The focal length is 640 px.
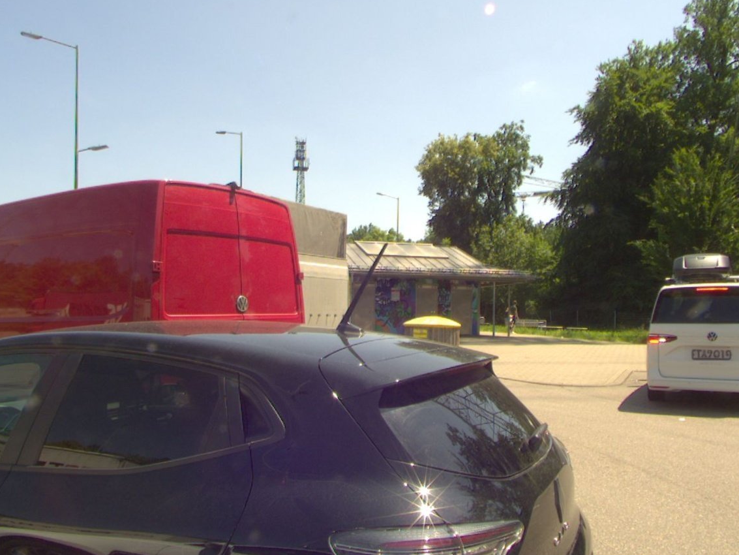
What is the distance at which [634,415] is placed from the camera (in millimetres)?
9271

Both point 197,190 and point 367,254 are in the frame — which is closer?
point 197,190

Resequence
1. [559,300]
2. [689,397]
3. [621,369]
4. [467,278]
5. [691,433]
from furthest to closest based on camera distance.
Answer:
[559,300]
[467,278]
[621,369]
[689,397]
[691,433]

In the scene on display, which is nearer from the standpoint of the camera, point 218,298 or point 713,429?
point 218,298

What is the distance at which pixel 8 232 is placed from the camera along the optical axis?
6150 mm

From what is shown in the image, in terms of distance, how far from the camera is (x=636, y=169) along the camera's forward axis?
168 ft

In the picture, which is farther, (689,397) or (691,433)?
(689,397)

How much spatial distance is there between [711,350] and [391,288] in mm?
20491

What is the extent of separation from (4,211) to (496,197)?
2351 inches

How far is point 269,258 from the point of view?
5.85m

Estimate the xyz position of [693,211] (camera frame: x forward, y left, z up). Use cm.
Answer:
(3310, -1630, 317)

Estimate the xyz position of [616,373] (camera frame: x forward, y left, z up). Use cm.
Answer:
(1531, -584, -220)

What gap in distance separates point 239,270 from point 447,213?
61.6 meters

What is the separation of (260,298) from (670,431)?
5.47 metres

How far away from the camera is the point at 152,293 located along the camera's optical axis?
4817mm

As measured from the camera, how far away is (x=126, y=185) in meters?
5.20

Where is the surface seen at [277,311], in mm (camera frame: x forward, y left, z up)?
(5875, 852, -303)

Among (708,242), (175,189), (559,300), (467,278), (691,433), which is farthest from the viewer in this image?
(559,300)

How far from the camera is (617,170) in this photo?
5115 cm

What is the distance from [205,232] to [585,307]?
5490cm

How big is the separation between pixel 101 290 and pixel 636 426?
264 inches

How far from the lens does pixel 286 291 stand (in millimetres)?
6014

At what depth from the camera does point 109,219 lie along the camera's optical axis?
5206 mm
